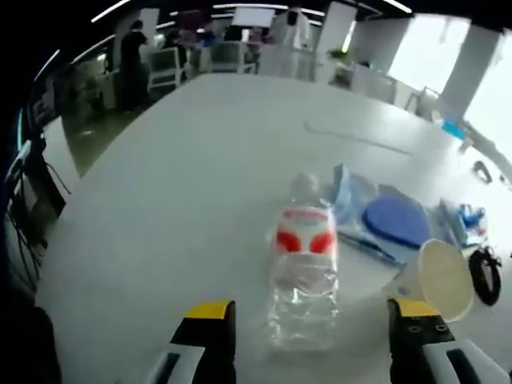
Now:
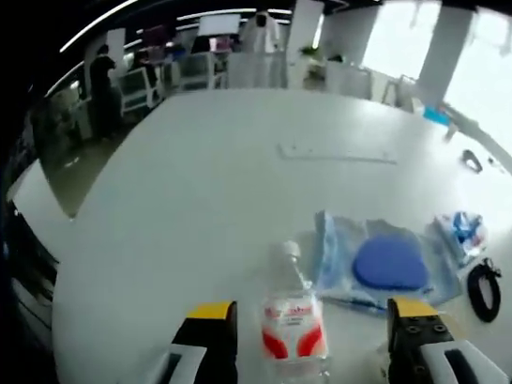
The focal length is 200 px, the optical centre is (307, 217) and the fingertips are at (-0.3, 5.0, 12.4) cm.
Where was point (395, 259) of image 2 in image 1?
[401, 217]
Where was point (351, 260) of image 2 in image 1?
[362, 208]
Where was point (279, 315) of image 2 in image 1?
[297, 216]
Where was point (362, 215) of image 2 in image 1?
[375, 181]
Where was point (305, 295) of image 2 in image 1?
[322, 207]
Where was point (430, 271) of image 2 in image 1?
[434, 238]
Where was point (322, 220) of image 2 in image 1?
[340, 170]
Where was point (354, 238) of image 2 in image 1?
[367, 194]
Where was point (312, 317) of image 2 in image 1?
[327, 225]
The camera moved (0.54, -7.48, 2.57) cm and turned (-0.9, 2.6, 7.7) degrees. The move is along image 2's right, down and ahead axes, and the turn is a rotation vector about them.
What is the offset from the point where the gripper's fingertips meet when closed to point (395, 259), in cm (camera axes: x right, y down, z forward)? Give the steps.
In image 1: (401, 217)
Lens distortion: too large to triangulate
Estimated depth ~ 23.8 cm
Right of the camera ~ 11.4 cm
Down from the camera ~ 5.4 cm
Offset = (right, down, depth) - fingertips = (11.4, 5.4, 23.8) - (-0.3, 5.0, 12.4) = (11.7, 0.4, 11.4) cm
Is that point where the fingertips would close? no
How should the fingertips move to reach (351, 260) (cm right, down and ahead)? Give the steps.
In image 1: (362, 208)
Lens distortion: small
Without the rotation = (362, 208) rotated by (0.9, -2.6, -7.7) degrees = (351, 198)
Shift in y = 198 - 260 = -62 px
Pixels from centre = 198 - 217 = -19 px
Depth = (focal length * move down - pixels from centre * move ahead) / shift = (200 * (-7.48) - (-19) * 2.57) / (-62) = (-1496 - (-48.83)) / (-62) = -1447.17 / (-62) = 23.3 cm
Right of the camera ~ 5.3 cm
Down from the camera ~ 5.2 cm
Offset = (right, down, depth) - fingertips = (5.3, 5.2, 23.3) - (-0.3, 5.0, 12.4) = (5.6, 0.2, 10.9) cm
Is that point where the fingertips would close? no
